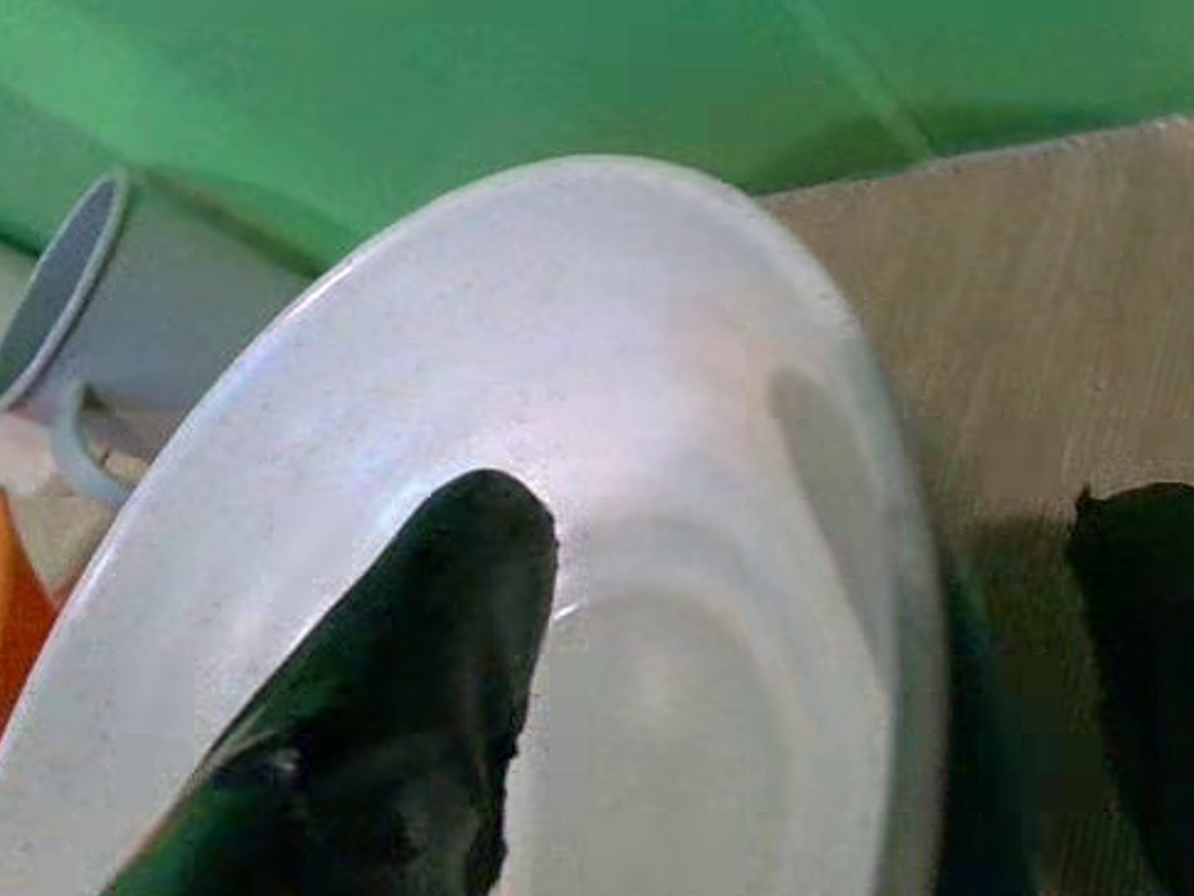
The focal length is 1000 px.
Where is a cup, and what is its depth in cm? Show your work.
Pixel: (146, 296)
Opposite edges: (41, 422), (212, 218)
Size in pixels = sqrt((212 - 41)^2 + (422 - 218)^2) = 266 px
Actual size ≈ 8.0 cm
Distance = focal length * actual size / size in pixels = 1000 * 8.0 / 266 = 30.1 cm
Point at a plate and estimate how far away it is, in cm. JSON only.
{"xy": [601, 328], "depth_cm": 15.9}
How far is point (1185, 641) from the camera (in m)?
0.076
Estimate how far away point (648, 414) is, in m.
0.160
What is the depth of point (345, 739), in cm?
6.4
